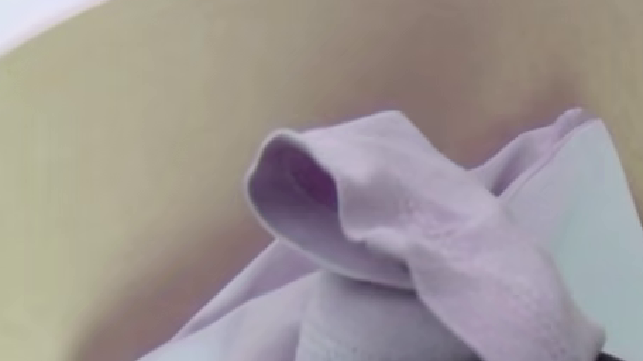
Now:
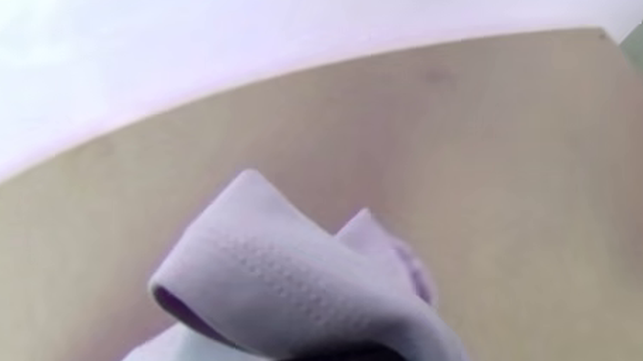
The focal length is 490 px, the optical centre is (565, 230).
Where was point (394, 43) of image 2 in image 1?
out of view
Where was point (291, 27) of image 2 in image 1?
out of view
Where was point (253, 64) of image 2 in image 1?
out of view
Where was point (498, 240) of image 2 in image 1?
out of view
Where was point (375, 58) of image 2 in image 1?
out of view
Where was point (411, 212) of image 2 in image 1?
out of view
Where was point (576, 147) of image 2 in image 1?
out of view
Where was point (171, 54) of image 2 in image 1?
out of view
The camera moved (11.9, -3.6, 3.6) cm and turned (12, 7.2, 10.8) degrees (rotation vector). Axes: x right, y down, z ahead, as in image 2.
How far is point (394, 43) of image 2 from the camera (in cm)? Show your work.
Same point in image 1: out of view, so can't triangulate
Depth by eye: about 41.5 cm
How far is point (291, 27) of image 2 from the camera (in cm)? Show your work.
Same point in image 1: out of view, so can't triangulate
Depth by eye: about 30.7 cm
